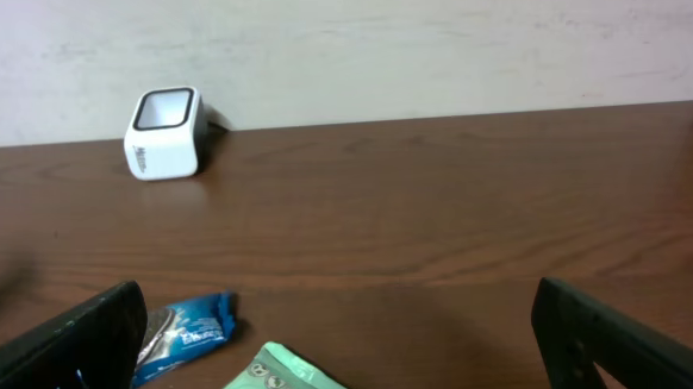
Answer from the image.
[request] Moving sideways at a steady speed, the blue Oreo packet at x=189, y=326 would exit the picture slowest by heading which way, left or right?
[reply] right
[request] If the boxy white scanner switched sides relative to the gripper, would it end up on the camera's right?
[reply] yes
[request] Would it be correct to say the boxy white scanner sits farther from the lens than the pale green packet at x=278, y=371?
[reply] yes
[request] From the camera's view, the space between the boxy white scanner and the pale green packet at x=278, y=371 lies on which side of the pale green packet at x=278, y=371, left or right?
[reply] left
[request] If the boxy white scanner and the pale green packet at x=278, y=371 were towed in a line straight toward the camera, would the boxy white scanner be in front?
[reply] no
